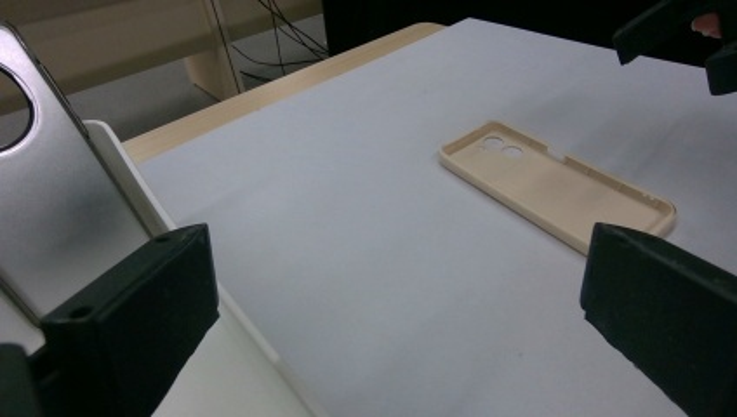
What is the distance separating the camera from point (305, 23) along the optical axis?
1.933m

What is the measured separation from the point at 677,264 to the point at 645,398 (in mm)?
170

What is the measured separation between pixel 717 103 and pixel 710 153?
0.100 metres

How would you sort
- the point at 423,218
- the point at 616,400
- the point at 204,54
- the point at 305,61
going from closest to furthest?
the point at 616,400 → the point at 423,218 → the point at 204,54 → the point at 305,61

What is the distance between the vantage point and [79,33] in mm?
1283

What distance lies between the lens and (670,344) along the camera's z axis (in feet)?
0.222

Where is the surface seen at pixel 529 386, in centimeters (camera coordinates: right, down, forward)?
(8.4, 9.2, 19.5)

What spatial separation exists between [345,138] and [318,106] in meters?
0.076

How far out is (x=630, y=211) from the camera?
28.1 centimetres

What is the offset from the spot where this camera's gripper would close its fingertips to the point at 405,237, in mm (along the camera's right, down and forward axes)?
(18, 13, 162)

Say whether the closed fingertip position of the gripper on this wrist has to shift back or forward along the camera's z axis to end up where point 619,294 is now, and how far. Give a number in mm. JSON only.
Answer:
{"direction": "back", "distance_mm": 35}

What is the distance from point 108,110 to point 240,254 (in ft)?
7.146

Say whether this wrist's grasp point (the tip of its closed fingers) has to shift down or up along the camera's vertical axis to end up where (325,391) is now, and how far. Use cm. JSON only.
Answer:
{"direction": "down", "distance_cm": 8.9}

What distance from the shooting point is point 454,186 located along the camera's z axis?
1.030 ft

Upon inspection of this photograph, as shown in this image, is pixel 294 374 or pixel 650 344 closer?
pixel 650 344

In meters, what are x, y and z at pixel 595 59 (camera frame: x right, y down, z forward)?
(0.286, -0.187, 0.470)

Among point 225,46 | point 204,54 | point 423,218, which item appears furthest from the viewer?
point 204,54

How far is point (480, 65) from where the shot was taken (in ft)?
1.584

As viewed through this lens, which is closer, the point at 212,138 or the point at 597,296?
the point at 597,296

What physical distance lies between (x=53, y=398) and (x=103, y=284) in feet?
0.059

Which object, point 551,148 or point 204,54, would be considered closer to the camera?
point 551,148

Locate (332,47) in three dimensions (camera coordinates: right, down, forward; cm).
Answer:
(-14.8, -68.1, 158.9)

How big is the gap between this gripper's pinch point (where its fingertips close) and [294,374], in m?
0.132

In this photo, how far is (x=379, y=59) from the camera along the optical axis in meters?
0.513

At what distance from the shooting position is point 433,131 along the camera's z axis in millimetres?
378

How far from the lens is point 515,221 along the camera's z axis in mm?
282

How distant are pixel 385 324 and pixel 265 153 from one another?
0.705 ft
